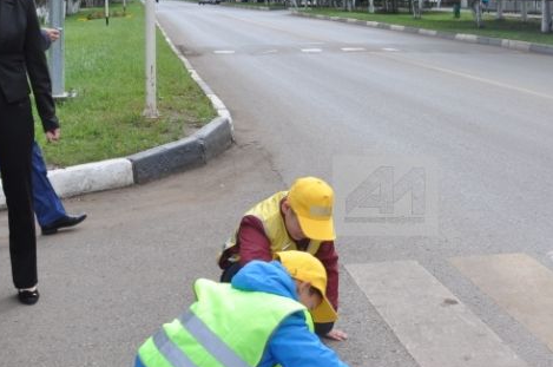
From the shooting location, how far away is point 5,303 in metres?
5.19

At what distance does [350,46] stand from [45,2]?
2571cm

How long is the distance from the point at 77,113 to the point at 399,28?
29.3m

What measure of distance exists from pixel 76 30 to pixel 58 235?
27582mm

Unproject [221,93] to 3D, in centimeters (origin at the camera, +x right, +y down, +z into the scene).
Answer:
(-82, -135, 1493)

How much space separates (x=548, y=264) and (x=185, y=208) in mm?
2860

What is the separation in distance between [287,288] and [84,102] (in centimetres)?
918

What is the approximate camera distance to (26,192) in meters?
5.19

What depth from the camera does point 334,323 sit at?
4584mm

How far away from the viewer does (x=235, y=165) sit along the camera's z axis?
9023 millimetres

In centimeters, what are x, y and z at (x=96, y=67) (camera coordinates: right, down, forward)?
(-303, -196, 1700)

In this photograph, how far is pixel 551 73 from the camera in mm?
18090

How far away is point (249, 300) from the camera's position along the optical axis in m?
3.16

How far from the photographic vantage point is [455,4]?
5086 cm

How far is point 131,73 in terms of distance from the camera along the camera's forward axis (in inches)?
622

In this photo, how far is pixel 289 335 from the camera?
10.1ft

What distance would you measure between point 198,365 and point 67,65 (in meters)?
15.3

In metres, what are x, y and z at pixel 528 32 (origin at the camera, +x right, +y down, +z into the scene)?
(8.90, -5.34, 33.76)
